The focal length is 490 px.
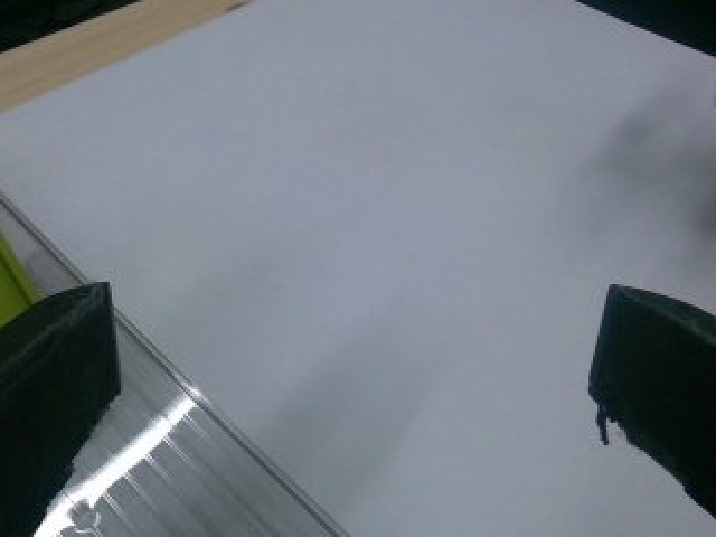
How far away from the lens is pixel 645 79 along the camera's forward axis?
0.448m

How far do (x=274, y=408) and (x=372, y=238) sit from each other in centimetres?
11.6

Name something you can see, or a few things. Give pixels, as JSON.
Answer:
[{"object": "clear ribbed tray", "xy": [173, 446]}]

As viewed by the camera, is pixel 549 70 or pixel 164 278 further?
pixel 549 70

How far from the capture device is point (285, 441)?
209 millimetres

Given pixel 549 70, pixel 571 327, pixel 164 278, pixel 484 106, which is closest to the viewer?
pixel 164 278

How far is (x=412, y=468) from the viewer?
214 mm

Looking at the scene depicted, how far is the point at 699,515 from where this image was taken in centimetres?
22.9

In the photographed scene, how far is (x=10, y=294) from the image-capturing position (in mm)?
174

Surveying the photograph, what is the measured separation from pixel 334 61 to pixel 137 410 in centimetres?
30.3

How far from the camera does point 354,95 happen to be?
0.366 meters

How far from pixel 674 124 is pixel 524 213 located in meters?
0.191

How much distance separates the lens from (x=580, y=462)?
23.2 cm

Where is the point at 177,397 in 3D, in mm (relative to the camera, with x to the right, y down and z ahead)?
(-81, 58, 211)

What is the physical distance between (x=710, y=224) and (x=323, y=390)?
0.292 metres

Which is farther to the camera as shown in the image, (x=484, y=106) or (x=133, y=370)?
(x=484, y=106)

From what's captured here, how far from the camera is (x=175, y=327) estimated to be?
23.0 centimetres

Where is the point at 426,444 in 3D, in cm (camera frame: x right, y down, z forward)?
(3.0, 7.9, 22.2)
